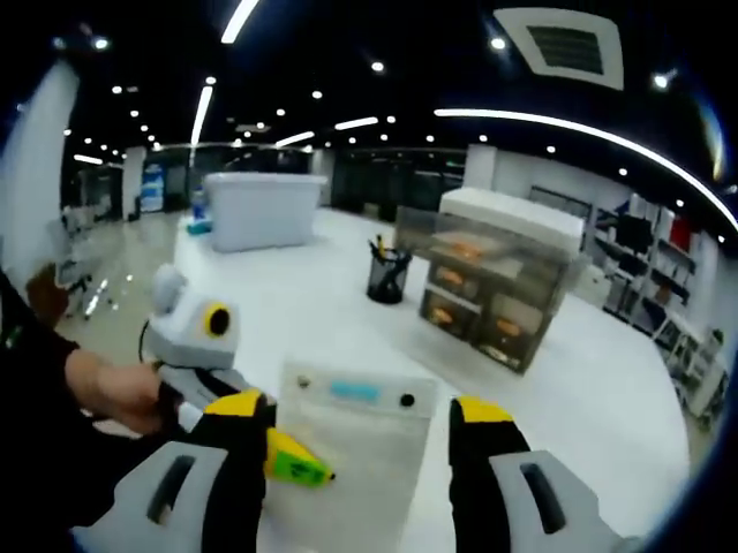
Input: Let me check the distance from the point at column 497, row 363 to the point at column 226, row 324.
A) 38 cm B) 23 cm
Output: A
Input: How far is the point at column 200, row 172 from the point at column 255, row 143?
A) 587 cm B) 180 cm C) 325 cm D) 100 cm
Output: B
Input: Length of the straight line joining the point at column 258, row 380 and the point at column 187, row 328?
A) 29 cm B) 7 cm C) 15 cm
Output: C
Input: how far away is the point at column 187, row 328 from the camera in this shot
A) 36 cm B) 9 cm C) 22 cm D) 14 cm
Output: D
Input: Work out which of the point at column 497, row 363 and the point at column 258, row 380 is closer to the camera.
A) the point at column 497, row 363 B) the point at column 258, row 380
Output: B
Input: Depth comparison between the point at column 200, row 172 and the point at column 226, row 324: which is farther?
A) the point at column 200, row 172 B) the point at column 226, row 324
Output: A
Input: If I'm looking through this camera, how far away is the point at column 409, row 164?
A) 517 cm B) 903 cm C) 1577 cm
Output: A
Input: Estimate depth: the point at column 255, row 143.
A) 1211 cm B) 574 cm C) 2558 cm D) 272 cm
Output: B
